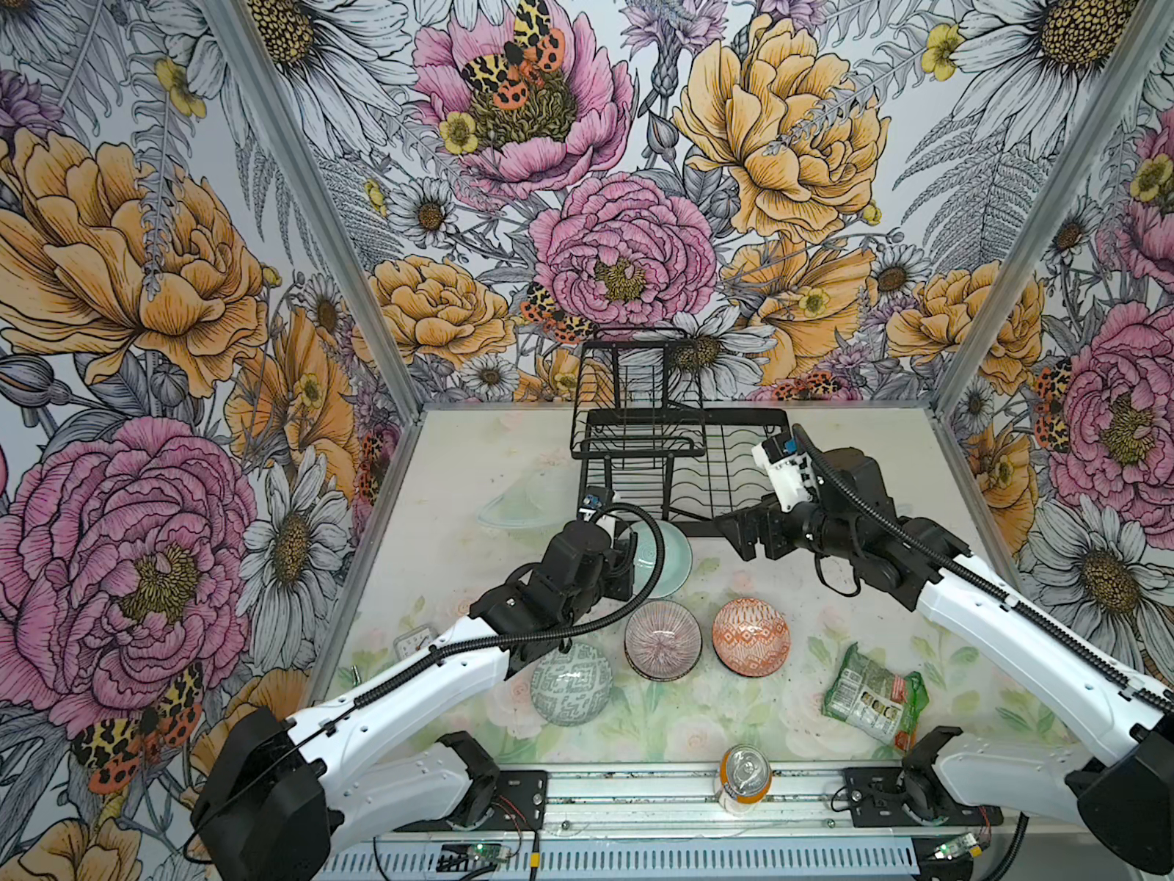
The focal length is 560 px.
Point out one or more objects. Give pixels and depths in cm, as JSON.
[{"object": "green snack packet", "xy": [888, 705], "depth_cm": 80.1}]
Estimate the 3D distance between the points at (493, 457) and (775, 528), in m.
0.68
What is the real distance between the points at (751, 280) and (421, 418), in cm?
76.9
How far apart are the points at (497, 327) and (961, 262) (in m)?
0.89
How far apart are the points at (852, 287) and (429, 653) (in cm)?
94.1
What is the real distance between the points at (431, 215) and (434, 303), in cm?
18.1
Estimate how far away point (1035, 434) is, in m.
0.99
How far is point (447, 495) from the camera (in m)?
1.09
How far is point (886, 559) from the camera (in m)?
0.55
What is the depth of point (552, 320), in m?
1.11
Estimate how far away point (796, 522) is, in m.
0.67
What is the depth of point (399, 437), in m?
1.24
